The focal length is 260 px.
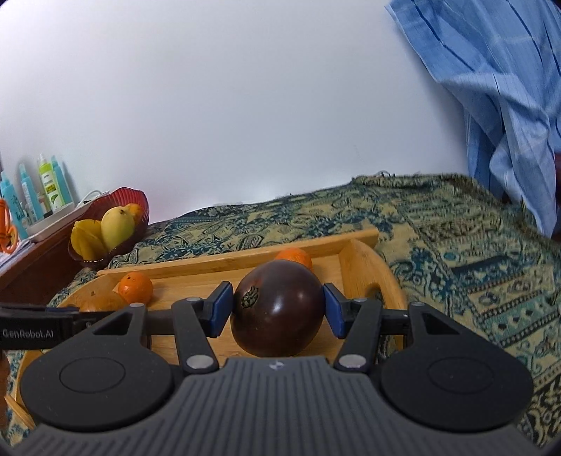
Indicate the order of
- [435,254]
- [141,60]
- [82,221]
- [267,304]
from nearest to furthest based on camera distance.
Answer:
[267,304] → [435,254] → [82,221] → [141,60]

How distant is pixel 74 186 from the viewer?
0.688 m

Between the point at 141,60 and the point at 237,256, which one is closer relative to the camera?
the point at 237,256

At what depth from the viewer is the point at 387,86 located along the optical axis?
0.486 meters

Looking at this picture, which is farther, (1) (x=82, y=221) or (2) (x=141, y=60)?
(2) (x=141, y=60)

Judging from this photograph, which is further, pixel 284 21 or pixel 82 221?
pixel 284 21

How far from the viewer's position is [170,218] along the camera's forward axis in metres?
0.684

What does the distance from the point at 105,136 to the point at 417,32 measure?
0.838 m

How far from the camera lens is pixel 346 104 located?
517 millimetres

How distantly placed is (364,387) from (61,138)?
0.996 meters

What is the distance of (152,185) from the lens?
0.652 m

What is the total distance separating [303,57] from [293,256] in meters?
0.477

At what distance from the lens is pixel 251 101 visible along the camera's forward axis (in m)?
0.539

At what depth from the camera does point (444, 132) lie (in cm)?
50.6

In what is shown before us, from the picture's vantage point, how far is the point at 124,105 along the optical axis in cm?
56.4

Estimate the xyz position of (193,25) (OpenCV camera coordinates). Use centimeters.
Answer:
(-20.3, -47.4, 46.6)

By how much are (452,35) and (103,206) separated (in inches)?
35.77

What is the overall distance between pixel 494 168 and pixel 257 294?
0.517 metres

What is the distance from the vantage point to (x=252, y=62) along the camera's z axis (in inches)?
19.73

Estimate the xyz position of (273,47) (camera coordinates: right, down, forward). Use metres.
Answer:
(-0.011, -0.387, 0.482)

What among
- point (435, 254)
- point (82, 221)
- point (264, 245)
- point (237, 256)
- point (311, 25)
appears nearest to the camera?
point (435, 254)

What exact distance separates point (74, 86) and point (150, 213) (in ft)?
1.658

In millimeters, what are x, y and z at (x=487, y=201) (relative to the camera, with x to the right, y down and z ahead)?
(311, -33, 295)
